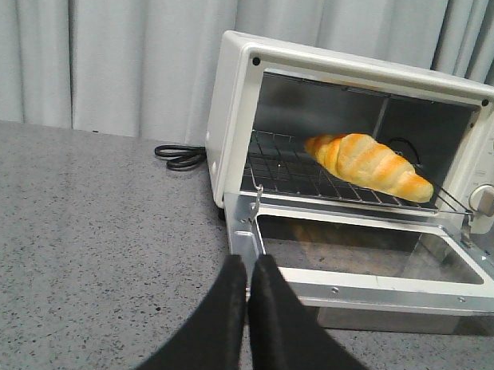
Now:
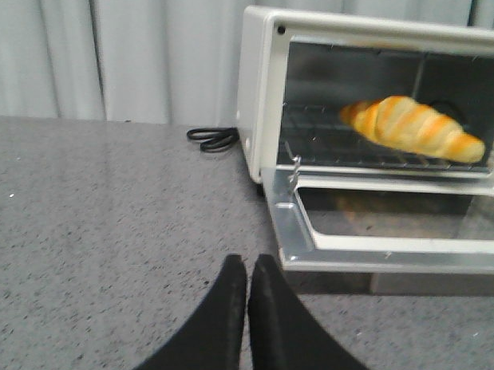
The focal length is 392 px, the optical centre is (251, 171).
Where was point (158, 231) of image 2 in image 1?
[114, 251]
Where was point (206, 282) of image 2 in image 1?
[157, 309]
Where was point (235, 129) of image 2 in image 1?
[204, 149]
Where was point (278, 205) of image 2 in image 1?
[237, 232]
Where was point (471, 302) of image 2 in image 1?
[409, 339]
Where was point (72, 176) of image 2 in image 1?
[31, 187]
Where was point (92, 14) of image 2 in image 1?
[68, 23]
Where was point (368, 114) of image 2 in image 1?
[331, 148]
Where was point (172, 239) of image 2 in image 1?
[128, 261]
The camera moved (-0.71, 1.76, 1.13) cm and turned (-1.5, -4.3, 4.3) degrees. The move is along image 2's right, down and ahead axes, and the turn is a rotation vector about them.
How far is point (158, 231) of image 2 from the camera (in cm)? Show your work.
Same point in image 1: (114, 251)
Lens distortion: small
With the camera's turn undone = (114, 251) rotated by (1.5, 4.3, -4.3) degrees = (153, 247)
Disparity in y = 247 - 231 = 16 px
Pixels from centre = 247 - 171 = 76 px
Depth = (focal length · move down - pixels from centre · move ahead) / disparity = (392 · 1.76 - 76 · 1.13) / 16 = (689.92 - 85.88) / 16 = 604.04 / 16 = 37.8 cm
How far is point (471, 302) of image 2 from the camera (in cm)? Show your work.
Same point in image 1: (409, 339)
Lens distortion: small
With the camera's turn undone = (409, 339) rotated by (1.5, 4.3, -4.3) degrees = (455, 319)
Disparity in y = 319 - 302 = 17 px
Pixels from centre = 319 - 171 = 148 px
Depth = (focal length · move down - pixels from centre · move ahead) / disparity = (392 · 1.76 - 148 · 1.13) / 17 = (689.92 - 167.24) / 17 = 522.68 / 17 = 30.7 cm
